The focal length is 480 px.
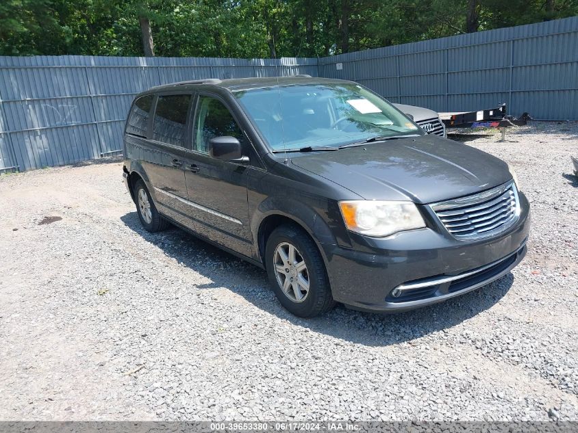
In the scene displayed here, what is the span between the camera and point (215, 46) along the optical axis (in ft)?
80.7

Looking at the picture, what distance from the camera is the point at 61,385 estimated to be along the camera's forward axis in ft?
10.5

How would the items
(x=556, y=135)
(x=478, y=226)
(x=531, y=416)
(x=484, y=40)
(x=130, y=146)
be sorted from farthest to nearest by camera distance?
(x=484, y=40)
(x=556, y=135)
(x=130, y=146)
(x=478, y=226)
(x=531, y=416)

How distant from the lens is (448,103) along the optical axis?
684 inches

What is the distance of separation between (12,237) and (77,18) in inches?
845

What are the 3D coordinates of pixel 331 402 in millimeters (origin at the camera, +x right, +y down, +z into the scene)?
(250, 1105, 2820)

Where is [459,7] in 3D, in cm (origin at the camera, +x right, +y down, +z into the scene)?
(784, -959, 2183)

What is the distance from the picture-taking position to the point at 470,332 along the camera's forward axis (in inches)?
135

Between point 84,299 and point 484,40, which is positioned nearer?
point 84,299

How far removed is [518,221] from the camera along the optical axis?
362 centimetres

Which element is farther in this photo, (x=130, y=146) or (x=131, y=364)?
(x=130, y=146)

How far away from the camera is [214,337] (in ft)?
12.0

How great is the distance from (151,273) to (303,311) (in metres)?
2.08

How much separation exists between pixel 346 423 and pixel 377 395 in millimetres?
298

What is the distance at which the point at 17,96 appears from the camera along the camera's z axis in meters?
12.7

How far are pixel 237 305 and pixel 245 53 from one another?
24431mm

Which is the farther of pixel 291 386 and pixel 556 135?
pixel 556 135

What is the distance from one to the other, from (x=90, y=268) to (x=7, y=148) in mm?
9376

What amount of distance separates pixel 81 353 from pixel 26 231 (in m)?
4.39

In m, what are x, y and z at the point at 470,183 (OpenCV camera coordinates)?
(1.31, -0.24, 3.43)

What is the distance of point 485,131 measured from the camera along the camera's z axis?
13.7m

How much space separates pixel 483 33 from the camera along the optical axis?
51.3 ft

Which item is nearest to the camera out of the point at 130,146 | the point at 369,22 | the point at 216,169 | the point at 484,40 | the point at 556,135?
the point at 216,169
